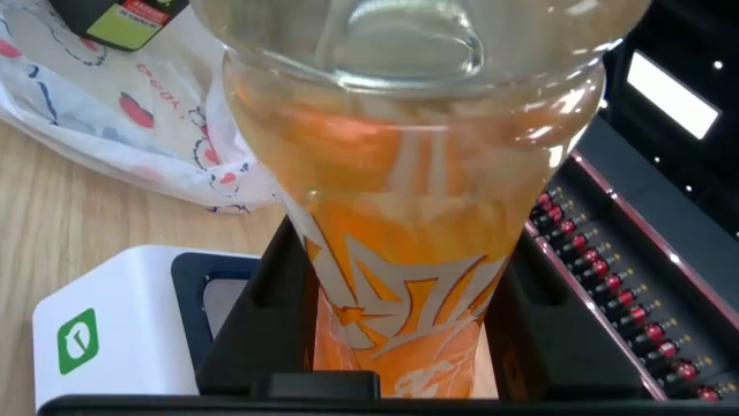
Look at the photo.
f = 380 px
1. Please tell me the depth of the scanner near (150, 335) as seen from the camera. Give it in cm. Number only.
11.2
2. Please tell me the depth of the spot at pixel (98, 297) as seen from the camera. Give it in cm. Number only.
12.0
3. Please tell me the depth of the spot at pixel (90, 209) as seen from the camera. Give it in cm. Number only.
17.7
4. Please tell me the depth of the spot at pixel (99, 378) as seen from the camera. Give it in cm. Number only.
11.1
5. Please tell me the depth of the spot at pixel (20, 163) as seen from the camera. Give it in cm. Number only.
16.2
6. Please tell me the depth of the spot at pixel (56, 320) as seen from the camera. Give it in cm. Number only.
12.3
